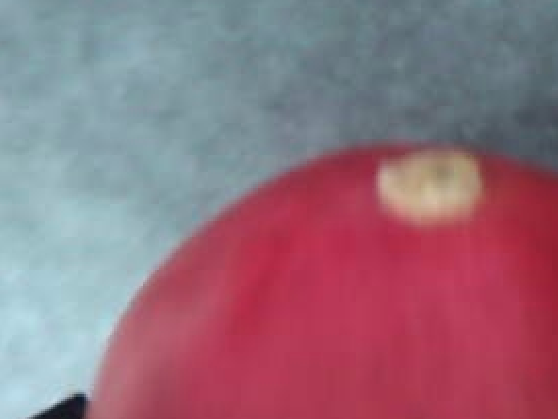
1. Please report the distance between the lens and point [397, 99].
~13.6 cm
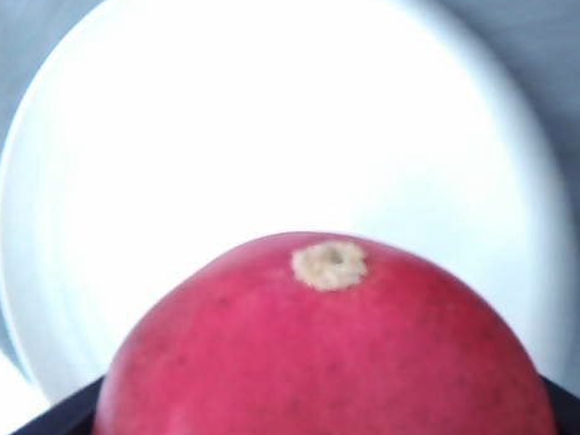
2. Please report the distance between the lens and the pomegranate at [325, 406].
~6.4 cm
